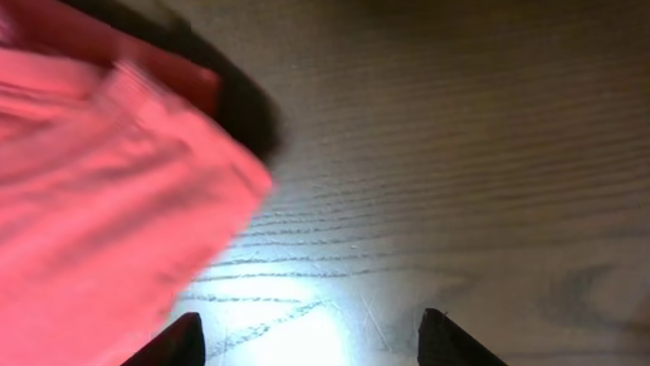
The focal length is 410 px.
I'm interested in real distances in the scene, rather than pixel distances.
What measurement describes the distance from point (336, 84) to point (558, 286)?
0.546 ft

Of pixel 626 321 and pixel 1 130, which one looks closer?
pixel 1 130

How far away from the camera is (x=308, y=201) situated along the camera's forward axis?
0.21 metres

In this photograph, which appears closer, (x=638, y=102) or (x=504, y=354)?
(x=638, y=102)

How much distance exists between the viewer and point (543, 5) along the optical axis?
7.82 inches

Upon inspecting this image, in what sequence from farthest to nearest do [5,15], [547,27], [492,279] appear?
[492,279], [547,27], [5,15]

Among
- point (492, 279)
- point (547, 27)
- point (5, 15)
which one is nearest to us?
point (5, 15)

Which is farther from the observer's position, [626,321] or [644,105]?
[626,321]

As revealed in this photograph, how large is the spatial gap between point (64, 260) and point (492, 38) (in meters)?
0.23

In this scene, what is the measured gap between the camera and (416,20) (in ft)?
0.65

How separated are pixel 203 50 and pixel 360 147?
0.296 ft

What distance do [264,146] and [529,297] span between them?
0.17 metres

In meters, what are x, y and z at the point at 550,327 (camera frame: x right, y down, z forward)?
(0.129, 0.083, 0.236)

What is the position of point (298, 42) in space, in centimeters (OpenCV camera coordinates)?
(-1.3, -6.7, 19.7)

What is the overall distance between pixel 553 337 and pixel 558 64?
152 millimetres

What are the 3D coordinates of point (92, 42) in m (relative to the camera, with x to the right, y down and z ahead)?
(-0.103, -0.062, 0.176)

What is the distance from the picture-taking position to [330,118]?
205 mm

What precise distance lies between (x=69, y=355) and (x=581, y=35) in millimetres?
289

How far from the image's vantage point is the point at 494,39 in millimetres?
201

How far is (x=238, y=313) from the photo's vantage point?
226 millimetres

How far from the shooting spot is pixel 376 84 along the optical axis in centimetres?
20.3

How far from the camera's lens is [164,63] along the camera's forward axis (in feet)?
0.60

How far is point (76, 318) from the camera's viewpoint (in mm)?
183
